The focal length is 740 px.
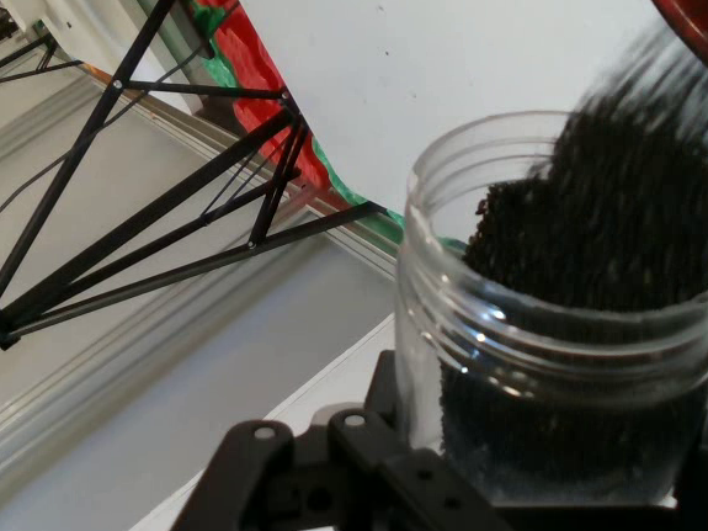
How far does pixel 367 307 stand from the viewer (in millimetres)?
1008

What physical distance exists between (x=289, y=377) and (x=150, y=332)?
0.846ft

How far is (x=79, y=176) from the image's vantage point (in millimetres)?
1912

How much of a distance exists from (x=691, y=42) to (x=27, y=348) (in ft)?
3.926

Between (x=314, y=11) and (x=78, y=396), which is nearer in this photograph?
(x=314, y=11)

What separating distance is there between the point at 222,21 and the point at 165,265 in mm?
474

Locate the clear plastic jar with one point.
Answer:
(564, 329)

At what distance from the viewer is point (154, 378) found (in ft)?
3.565

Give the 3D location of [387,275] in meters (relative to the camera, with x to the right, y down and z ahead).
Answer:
(0.045, 0.013, 0.997)

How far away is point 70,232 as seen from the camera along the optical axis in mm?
1693

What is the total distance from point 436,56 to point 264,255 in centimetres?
72.0

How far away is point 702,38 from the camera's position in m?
0.218

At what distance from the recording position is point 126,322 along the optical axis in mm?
1114

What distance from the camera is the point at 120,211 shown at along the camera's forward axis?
1.675 metres

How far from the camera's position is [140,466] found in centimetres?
95.9

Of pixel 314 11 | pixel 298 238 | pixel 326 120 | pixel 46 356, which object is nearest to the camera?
pixel 314 11

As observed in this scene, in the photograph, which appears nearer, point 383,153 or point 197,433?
point 383,153

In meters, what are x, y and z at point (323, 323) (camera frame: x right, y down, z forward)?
(-0.042, 0.080, 1.028)
